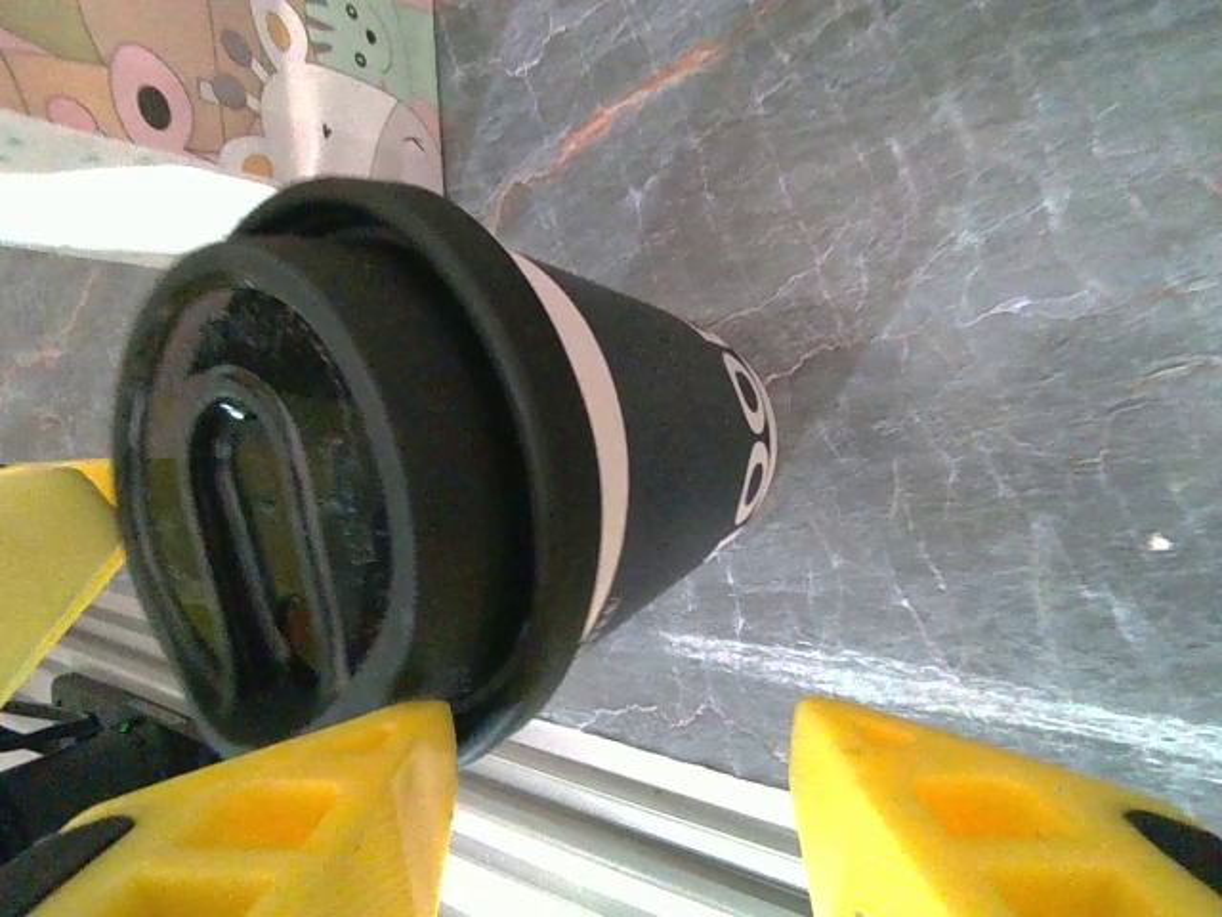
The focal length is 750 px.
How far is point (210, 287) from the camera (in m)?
0.099
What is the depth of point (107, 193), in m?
0.172
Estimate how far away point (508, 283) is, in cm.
9.2
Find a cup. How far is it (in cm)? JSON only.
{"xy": [417, 457], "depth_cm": 8.3}
